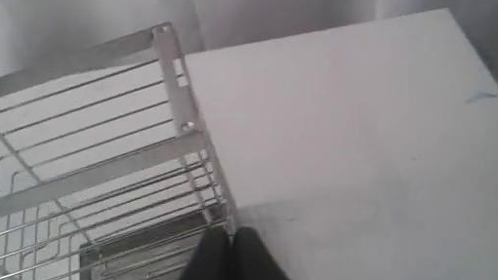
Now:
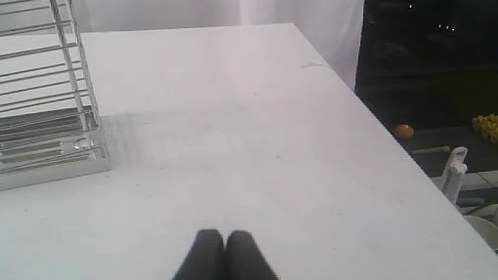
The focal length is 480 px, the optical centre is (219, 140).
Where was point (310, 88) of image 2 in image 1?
[486, 144]
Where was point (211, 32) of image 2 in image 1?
[343, 37]
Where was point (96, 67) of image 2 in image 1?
[220, 114]
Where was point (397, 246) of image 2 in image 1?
out of view
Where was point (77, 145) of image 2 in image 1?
hidden
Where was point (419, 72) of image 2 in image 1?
out of view
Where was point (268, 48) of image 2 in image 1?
[420, 64]
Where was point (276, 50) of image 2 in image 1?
[432, 67]
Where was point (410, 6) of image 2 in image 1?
out of view
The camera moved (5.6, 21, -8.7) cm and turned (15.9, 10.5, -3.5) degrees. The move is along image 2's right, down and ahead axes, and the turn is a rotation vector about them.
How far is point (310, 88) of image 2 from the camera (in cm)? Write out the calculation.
Match in image 1: (486, 144)
Lens distortion: small
Without the rotation = (486, 144) rotated by (-15.9, -10.5, 3.5) degrees = (384, 289)
Shift in y = 289 - 88 = 201 px
Pixels from centre = 289 - 140 = 149 px
Depth = (focal length × move down - pixels from centre × move ahead) / shift = (480 × 21 - 149 × (-8.7)) / 201 = (10080 - (-1296.3)) / 201 = 11376.3 / 201 = 56.6 cm
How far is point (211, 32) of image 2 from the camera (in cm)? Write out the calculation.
Match in image 1: (343, 37)
Lens distortion: small
Without the rotation = (343, 37) rotated by (-15.9, -10.5, 3.5) degrees = (252, 178)
Shift in y = 178 - 32 = 146 px
Pixels from centre = 178 - 140 = 38 px
Depth = (focal length × move down - pixels from centre × move ahead) / shift = (480 × 21 - 38 × (-8.7)) / 146 = (10080 - (-330.6)) / 146 = 10410.6 / 146 = 71.3 cm
